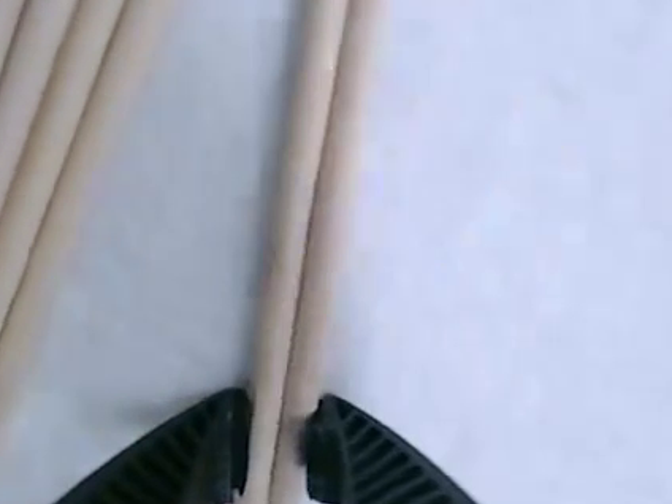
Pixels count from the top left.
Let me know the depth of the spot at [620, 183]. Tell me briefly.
From the viewpoint of this photo, the spot at [620, 183] is 0.134 meters away.
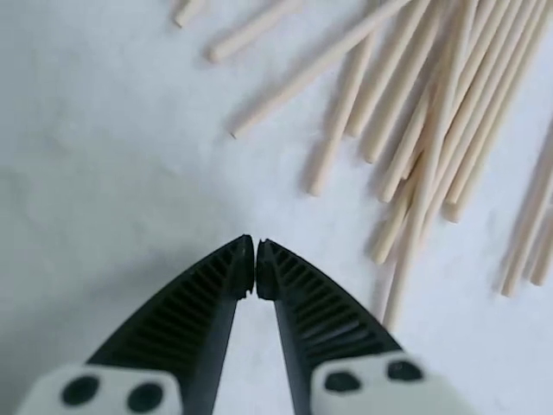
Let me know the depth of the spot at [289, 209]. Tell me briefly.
From the viewpoint of this photo, the spot at [289, 209] is 0.154 meters away.
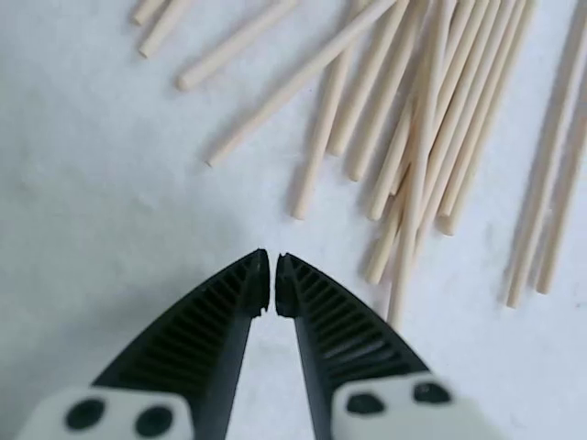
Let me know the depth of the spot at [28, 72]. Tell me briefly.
From the viewpoint of this photo, the spot at [28, 72] is 0.133 meters away.
